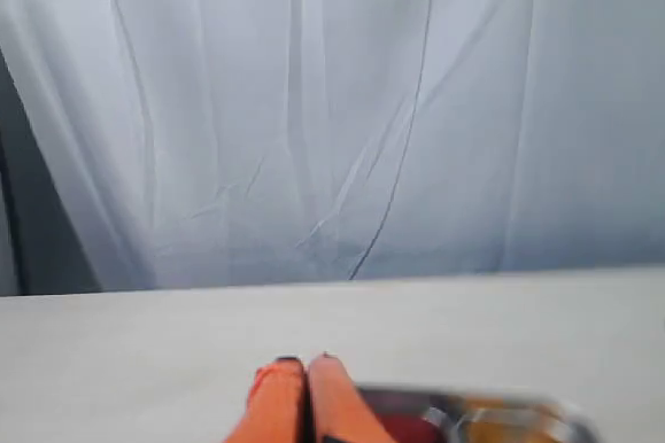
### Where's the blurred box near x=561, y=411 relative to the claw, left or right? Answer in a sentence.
To reach the blurred box near x=561, y=411, the hand has to go right.

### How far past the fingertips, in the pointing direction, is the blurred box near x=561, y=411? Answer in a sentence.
The blurred box near x=561, y=411 lies ahead of the gripper tips, along the gripper axis, by 9.3 inches.

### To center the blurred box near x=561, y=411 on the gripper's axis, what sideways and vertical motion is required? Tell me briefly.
Move 7.2 inches to the right and 6.9 inches down.

